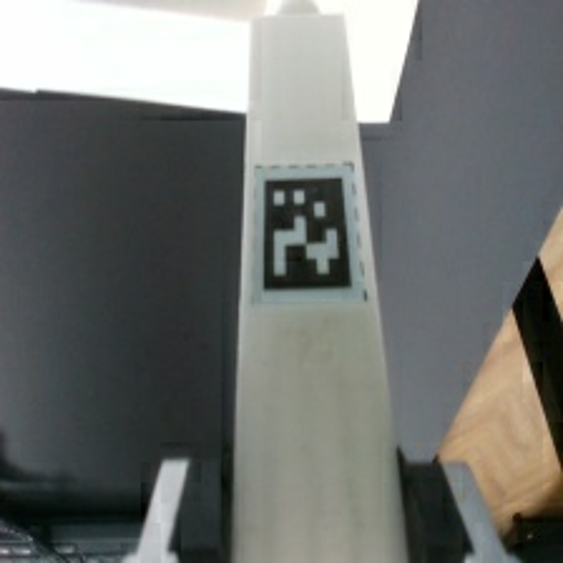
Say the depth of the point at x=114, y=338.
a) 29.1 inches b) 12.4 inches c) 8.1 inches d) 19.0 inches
b
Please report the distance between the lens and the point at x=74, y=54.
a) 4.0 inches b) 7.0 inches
b
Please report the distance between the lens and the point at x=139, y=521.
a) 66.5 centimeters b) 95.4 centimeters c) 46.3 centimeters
c
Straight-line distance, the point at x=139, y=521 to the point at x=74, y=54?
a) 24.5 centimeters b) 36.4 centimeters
b
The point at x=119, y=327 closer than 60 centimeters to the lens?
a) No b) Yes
b
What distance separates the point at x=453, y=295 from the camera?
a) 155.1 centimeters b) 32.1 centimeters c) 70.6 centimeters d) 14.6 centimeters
b
